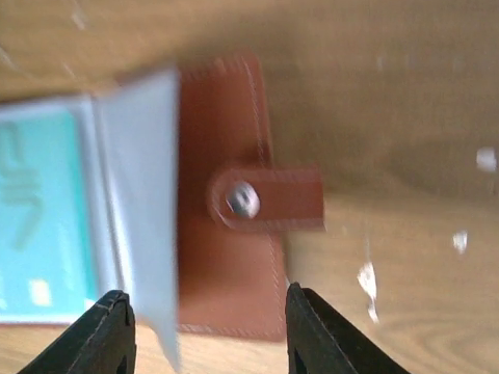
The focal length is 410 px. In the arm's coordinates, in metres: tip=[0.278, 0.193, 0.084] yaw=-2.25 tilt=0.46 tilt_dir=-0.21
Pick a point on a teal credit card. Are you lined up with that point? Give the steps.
Teal credit card: at (42, 274)
Going straight down, the gripper lands at: (245, 251)
Offset right in the picture ≈ -0.088 m
Offset up in the picture ≈ -0.014 m
Picture right, in the arm's axes = (cos(yaw), sin(yaw)) = (cos(-2.25), sin(-2.25)) = (-0.628, -0.778)
Picture up, in the arm's axes = (-sin(yaw), cos(yaw)) = (0.778, -0.628)
Move = offset right × picture right + offset up × picture up = -0.088 × (-0.628, -0.778) + (-0.014) × (0.778, -0.628) = (0.044, 0.077) m
New position = tip + move = (0.278, 0.193) + (0.044, 0.077) = (0.322, 0.270) m
Length of the move = √(0.044² + 0.077²) = 0.089 m
Lined up (within 0.02 m)? 0.089 ≥ 0.02, so no
